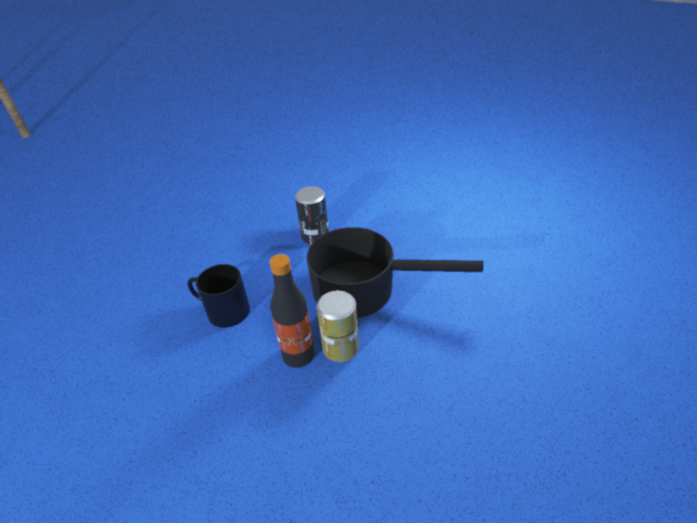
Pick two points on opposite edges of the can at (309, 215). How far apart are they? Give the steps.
Physical size ≈ 6.1 cm
Opposite edges: (298, 217), (326, 213)
Apparent size = √((326 − 298)² + (217 − 213)²) = 28 px
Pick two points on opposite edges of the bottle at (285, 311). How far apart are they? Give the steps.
Physical size ≈ 5.7 cm
Opposite edges: (272, 314), (307, 307)
Apparent size = √((307 − 272)² + (314 − 307)²) = 36 px
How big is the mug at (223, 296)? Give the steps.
Physical size ≈ 12.3 cm
Opposite edges: (207, 269), (239, 323)
Apparent size = √((239 − 207)² + (323 − 269)²) = 63 px
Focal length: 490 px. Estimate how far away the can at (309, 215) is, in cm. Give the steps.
Depth = focal length × physical size ÷ apparent size = 490 × 6.1 ÷ 28 = 106.8 cm
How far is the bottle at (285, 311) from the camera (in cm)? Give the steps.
Depth = focal length × physical size ÷ apparent size = 490 × 5.7 ÷ 36 = 77.6 cm
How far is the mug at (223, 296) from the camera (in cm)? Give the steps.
Depth = focal length × physical size ÷ apparent size = 490 × 12.3 ÷ 63 = 95.7 cm
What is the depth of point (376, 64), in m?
1.934
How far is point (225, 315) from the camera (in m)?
0.928
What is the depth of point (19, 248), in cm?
117.6
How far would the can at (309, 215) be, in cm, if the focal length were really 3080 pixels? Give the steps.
Depth = focal length × physical size ÷ apparent size = 3080 × 6.1 ÷ 28 = 671.0 cm
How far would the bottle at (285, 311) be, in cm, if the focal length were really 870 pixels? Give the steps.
Depth = focal length × physical size ÷ apparent size = 870 × 5.7 ÷ 36 = 137.8 cm
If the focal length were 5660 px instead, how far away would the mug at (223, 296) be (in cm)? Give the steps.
Depth = focal length × physical size ÷ apparent size = 5660 × 12.3 ÷ 63 = 1105.0 cm
